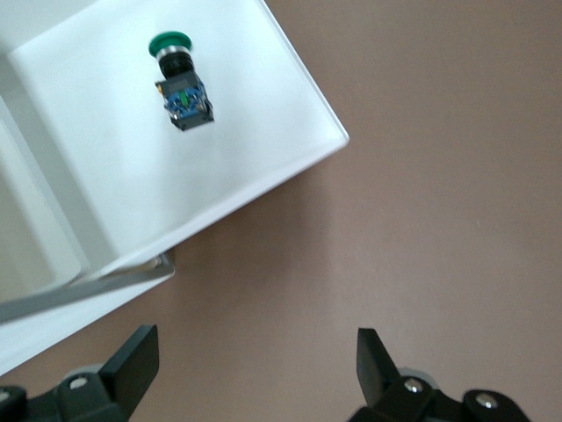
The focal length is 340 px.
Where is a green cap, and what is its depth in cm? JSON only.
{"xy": [164, 40], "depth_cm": 29.5}
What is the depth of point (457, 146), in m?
0.362
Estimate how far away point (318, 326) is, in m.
0.364
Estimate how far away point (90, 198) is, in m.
0.320
